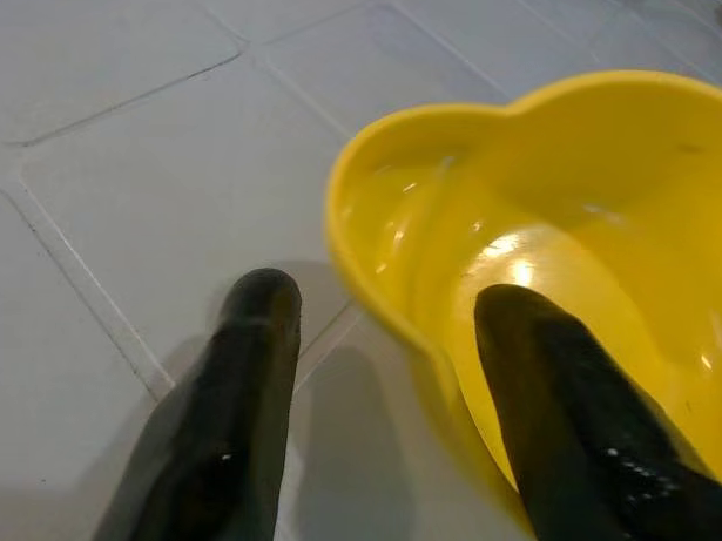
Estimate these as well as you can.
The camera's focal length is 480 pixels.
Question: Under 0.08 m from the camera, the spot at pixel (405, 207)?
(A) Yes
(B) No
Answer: (B)

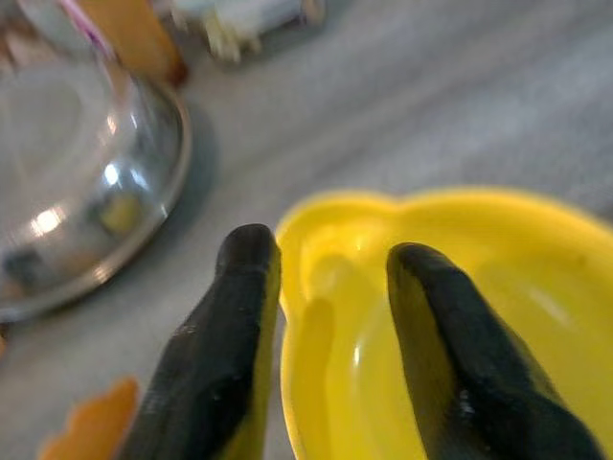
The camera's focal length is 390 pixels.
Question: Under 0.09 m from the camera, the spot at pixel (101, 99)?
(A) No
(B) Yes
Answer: (A)

